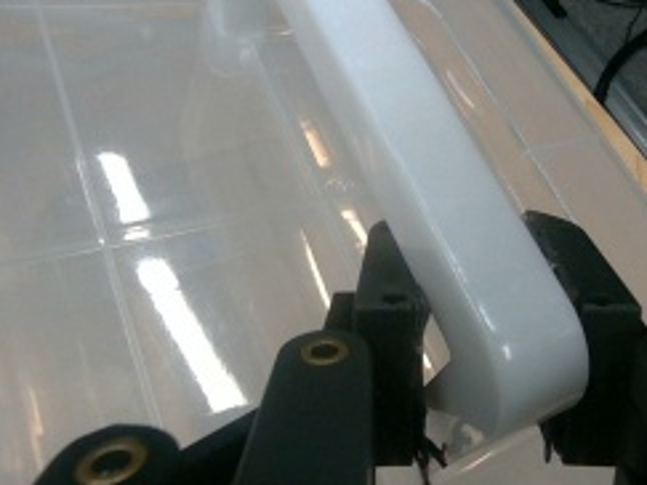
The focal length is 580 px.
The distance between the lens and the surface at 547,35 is 125 centimetres.
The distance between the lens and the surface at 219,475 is 7 centimetres.
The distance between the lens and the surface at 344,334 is 8 centimetres.
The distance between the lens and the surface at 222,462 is 7 centimetres.
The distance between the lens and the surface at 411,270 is 9 centimetres.
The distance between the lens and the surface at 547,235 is 10 centimetres.
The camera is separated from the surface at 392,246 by 10 centimetres.
